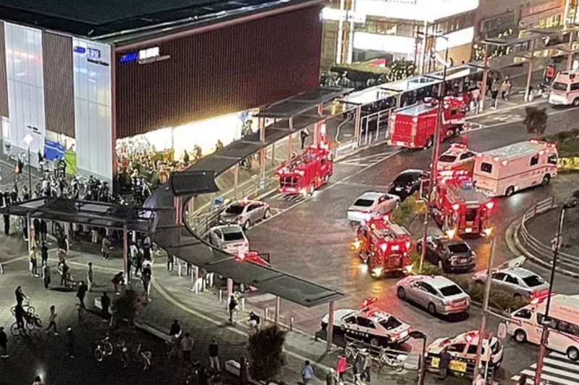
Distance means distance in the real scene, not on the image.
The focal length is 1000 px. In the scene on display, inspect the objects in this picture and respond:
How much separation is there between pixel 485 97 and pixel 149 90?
102ft

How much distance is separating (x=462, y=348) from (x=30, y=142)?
110 ft

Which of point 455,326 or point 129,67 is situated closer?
point 455,326

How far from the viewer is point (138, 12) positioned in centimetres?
6362

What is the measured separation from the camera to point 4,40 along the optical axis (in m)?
61.8

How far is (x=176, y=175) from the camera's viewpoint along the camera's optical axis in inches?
1839

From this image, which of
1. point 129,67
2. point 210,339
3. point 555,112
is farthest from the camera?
point 555,112

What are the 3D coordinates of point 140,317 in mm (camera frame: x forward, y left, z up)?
(41188, 6131, -5107)

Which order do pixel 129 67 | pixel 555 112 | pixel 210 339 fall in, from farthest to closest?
1. pixel 555 112
2. pixel 129 67
3. pixel 210 339

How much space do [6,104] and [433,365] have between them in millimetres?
36855

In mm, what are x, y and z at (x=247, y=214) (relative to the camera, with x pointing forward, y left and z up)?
(51938, 2190, -1123)

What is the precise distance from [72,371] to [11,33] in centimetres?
3046

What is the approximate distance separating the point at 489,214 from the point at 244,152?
1369cm

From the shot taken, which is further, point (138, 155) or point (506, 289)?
point (138, 155)

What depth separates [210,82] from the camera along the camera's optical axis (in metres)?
61.3

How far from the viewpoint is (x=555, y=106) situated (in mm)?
75812

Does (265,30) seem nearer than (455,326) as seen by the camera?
No

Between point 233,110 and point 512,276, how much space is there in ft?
82.1

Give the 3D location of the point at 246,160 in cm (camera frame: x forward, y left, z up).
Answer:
(6069, 260, 192)

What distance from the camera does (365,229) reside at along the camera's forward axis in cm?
4819

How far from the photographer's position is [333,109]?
214 feet

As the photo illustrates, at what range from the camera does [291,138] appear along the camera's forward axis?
62.2 m

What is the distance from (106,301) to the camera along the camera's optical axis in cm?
4062
